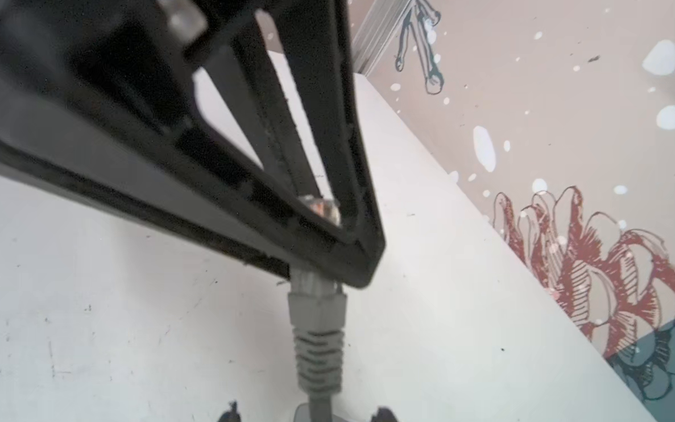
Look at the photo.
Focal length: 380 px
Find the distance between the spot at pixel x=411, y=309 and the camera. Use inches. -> Maybe 12.9 inches.
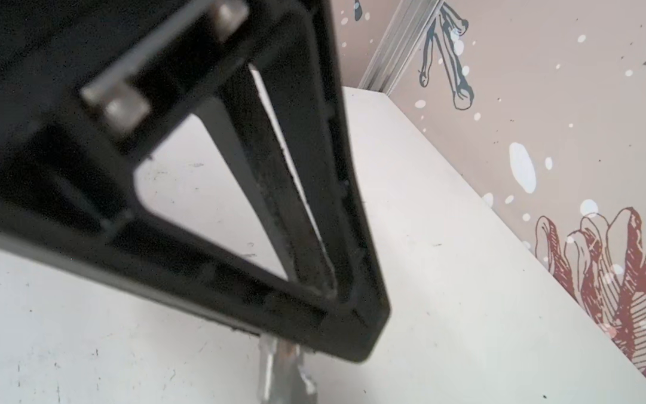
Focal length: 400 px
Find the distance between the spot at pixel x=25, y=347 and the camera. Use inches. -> Maybe 7.3 inches.
